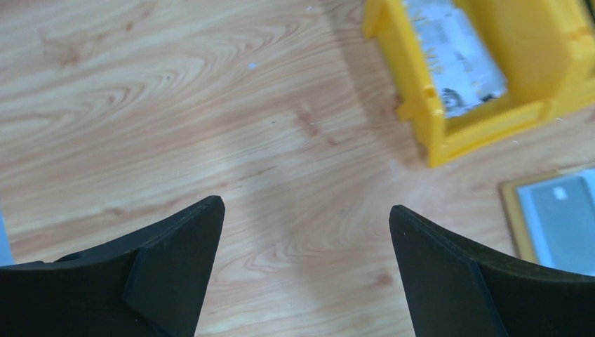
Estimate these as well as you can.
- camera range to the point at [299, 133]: 0.299 m
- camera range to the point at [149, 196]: 0.299 m
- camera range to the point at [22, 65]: 0.311 m
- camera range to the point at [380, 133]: 0.297 m
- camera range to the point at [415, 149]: 0.295 m
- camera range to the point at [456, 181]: 0.291 m
